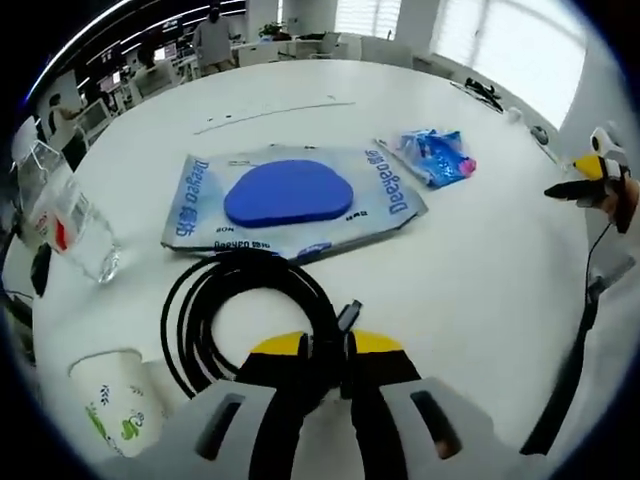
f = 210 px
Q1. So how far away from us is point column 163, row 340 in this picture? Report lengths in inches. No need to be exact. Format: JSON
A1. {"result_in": 4}

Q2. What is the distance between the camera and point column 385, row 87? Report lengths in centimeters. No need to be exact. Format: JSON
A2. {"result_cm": 45}

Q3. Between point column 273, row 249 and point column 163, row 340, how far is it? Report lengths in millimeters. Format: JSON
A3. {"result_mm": 106}

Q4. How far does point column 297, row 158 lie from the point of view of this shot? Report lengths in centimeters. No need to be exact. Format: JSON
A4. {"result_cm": 20}

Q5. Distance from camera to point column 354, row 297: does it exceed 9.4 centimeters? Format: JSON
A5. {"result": true}

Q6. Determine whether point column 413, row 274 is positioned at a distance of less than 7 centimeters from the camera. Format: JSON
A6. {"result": false}

